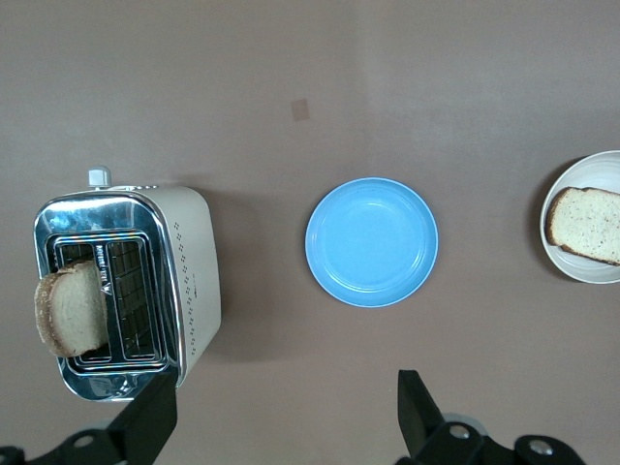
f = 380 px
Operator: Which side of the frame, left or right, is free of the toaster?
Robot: Right
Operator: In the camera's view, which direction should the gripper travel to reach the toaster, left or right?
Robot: Left
